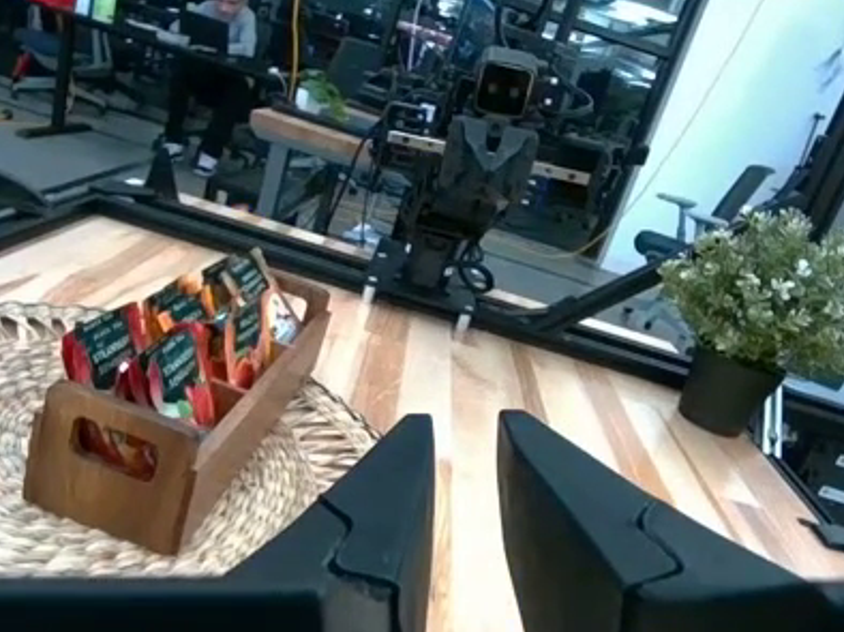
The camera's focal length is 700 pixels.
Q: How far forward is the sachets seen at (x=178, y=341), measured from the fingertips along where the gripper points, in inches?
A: 9.2
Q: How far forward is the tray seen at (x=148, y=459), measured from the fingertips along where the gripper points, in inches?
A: 7.0
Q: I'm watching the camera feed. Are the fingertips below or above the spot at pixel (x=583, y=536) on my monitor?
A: above
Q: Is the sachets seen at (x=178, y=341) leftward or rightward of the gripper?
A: left
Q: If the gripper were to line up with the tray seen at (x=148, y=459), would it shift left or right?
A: left
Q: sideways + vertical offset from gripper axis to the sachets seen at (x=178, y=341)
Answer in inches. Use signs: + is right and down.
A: -5.0, 2.9
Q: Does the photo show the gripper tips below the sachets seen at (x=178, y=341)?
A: yes
